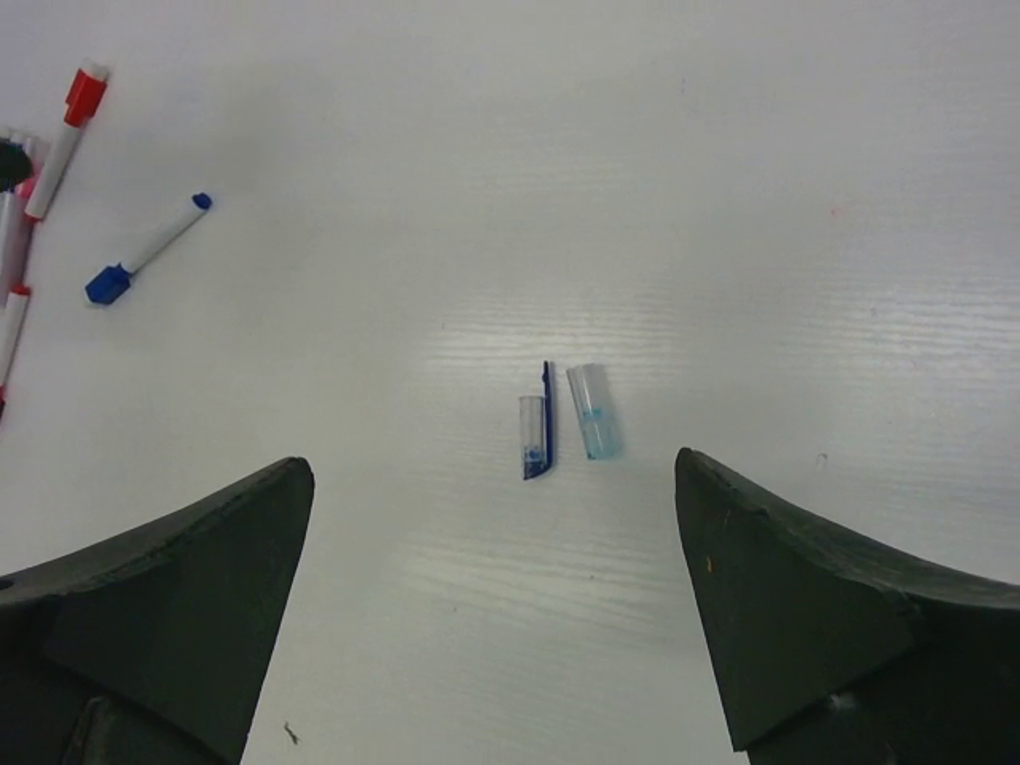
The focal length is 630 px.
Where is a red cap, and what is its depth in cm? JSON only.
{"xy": [86, 91], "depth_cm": 38.3}
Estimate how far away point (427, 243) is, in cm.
29.3
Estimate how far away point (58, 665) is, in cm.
6.7
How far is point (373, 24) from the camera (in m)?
0.31
